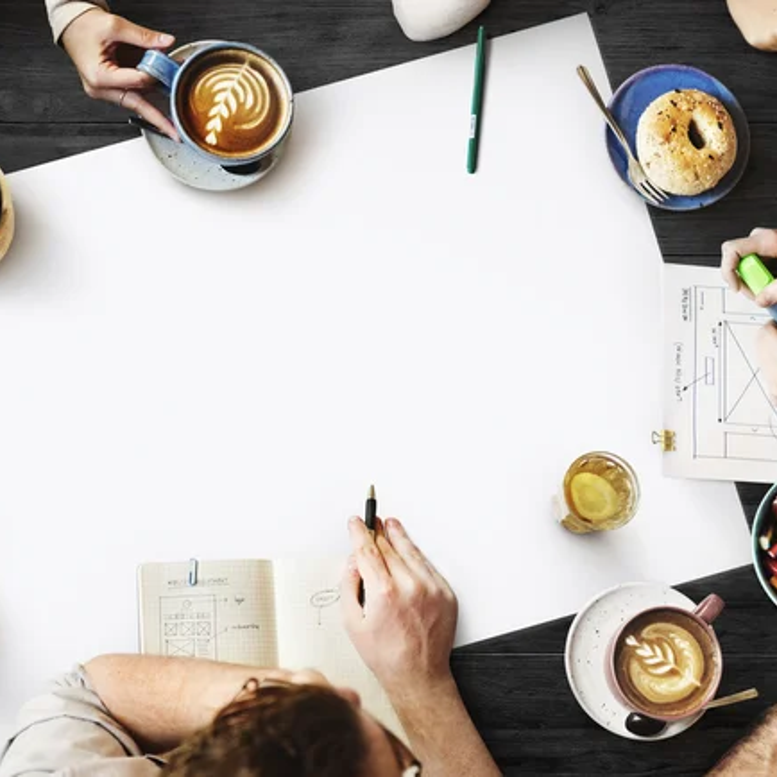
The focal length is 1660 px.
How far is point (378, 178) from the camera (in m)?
1.60
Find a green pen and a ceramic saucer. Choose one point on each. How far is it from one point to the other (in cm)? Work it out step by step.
Green pen: at (477, 101), depth ≈ 160.6 cm
Ceramic saucer: at (598, 643), depth ≈ 155.8 cm
Offset in the image plane ≈ 52.9 cm
Depth offset = 160.6 − 155.8 = 4.8 cm
Straight-line distance = √(offset in the image plane² + depth offset²) = √(52.9² + 4.8²) = 53.1 cm
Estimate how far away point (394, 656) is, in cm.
150.0
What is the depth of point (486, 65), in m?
1.62
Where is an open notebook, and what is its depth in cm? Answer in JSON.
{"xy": [258, 620], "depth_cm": 152.8}
